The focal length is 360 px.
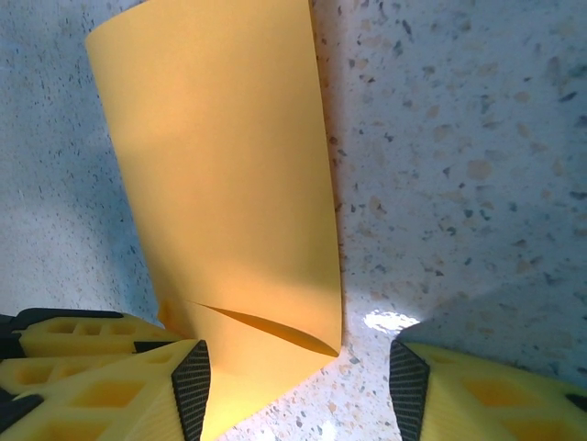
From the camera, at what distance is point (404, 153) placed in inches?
3.11

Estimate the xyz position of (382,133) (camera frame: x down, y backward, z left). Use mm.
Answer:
(-20, -81, -20)

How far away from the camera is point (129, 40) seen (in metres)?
0.12

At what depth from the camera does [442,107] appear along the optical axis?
0.235ft

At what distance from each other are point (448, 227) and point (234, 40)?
0.07 meters

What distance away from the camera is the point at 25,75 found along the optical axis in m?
0.22

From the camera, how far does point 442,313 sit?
3.23 inches

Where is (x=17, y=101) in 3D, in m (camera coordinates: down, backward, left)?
(-0.085, -0.246, 0.192)

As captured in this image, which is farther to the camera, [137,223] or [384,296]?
[137,223]

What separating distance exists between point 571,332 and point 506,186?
3.0 cm

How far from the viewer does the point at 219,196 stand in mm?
117

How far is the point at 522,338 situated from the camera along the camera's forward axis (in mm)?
72

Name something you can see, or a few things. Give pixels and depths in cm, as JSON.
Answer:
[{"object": "paper", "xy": [221, 184], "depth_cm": 11.4}]

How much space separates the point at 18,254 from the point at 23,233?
51 mm

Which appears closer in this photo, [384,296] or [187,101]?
[384,296]

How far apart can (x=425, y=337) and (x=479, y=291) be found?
1.9 cm

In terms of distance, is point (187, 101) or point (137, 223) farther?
point (137, 223)

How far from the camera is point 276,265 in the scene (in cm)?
11.1
